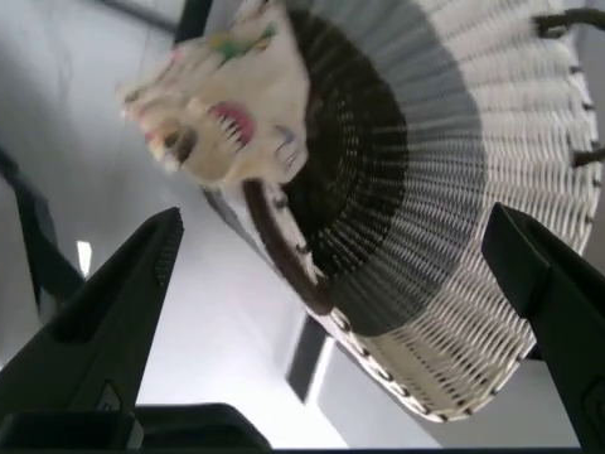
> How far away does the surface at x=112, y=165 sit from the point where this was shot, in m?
About 0.642 m from the camera.
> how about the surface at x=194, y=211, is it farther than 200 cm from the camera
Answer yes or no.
No.
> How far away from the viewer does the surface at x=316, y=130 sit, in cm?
It's about 75.6 cm away.
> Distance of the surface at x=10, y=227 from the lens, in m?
I'd say 0.400 m.
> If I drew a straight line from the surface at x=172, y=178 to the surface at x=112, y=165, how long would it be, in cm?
They're about 9.2 cm apart.
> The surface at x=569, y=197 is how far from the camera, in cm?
It's about 41.8 cm away.
